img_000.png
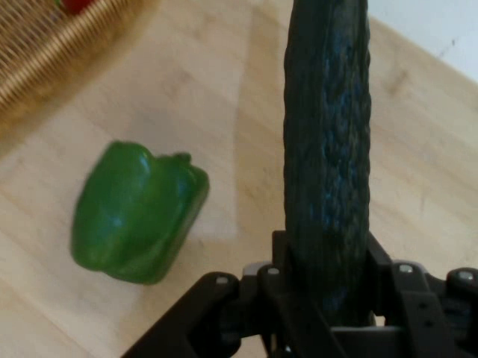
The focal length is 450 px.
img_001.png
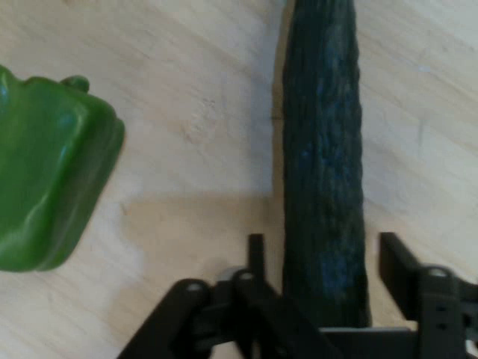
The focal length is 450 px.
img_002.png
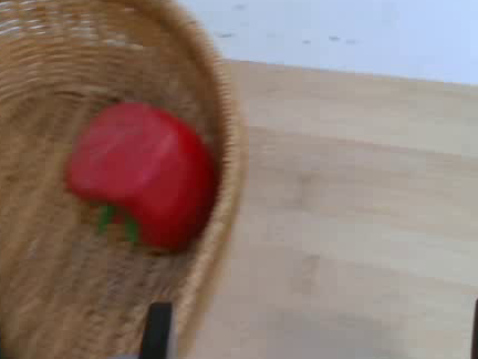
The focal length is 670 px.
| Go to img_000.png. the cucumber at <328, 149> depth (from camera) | 0.14m |
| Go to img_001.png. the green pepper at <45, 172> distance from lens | 0.17m |
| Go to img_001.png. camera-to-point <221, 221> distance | 0.22m |
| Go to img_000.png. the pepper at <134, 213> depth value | 0.25m |
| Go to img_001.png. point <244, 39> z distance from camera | 0.23m |
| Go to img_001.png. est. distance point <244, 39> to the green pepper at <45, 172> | 0.11m |
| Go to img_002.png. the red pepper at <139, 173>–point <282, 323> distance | 0.11m |
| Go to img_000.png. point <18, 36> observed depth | 0.33m |
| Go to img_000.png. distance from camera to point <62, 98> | 0.32m |
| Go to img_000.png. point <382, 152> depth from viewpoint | 0.31m |
